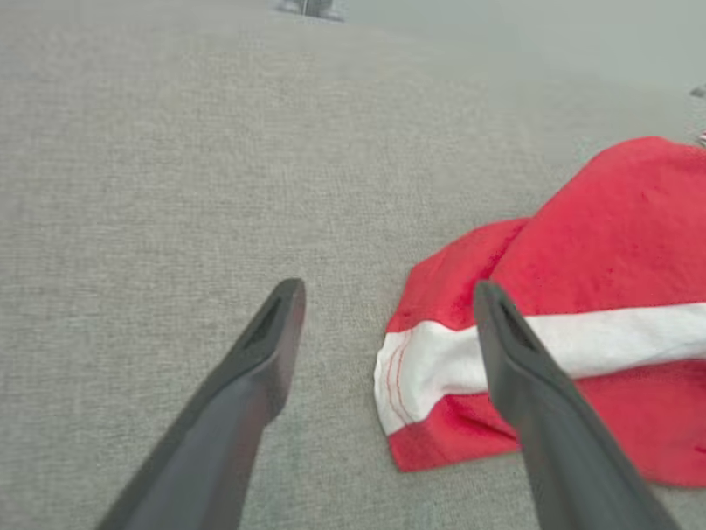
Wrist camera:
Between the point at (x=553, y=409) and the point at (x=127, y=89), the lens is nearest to the point at (x=553, y=409).
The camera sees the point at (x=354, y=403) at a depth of 175 millimetres.
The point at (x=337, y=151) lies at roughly 254 millimetres from the camera.
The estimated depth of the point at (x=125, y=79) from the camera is 249 millimetres.
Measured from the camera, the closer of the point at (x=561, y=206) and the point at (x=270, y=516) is the point at (x=270, y=516).
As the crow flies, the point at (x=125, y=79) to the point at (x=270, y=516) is 242 millimetres.
